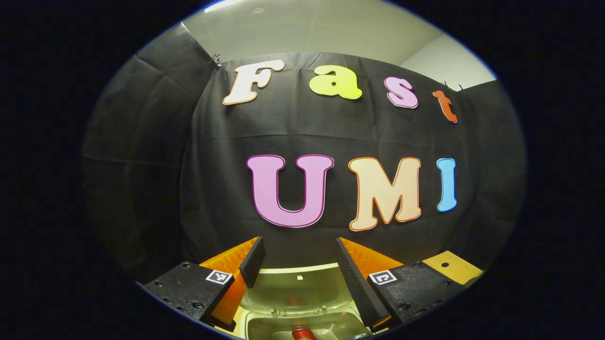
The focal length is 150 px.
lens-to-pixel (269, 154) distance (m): 0.536
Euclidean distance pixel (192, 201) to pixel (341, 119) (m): 0.741
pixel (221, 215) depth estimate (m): 0.559
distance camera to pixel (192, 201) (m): 0.533
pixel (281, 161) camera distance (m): 0.527
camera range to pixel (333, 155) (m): 0.521
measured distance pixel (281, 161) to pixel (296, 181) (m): 0.094
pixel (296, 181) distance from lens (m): 0.527
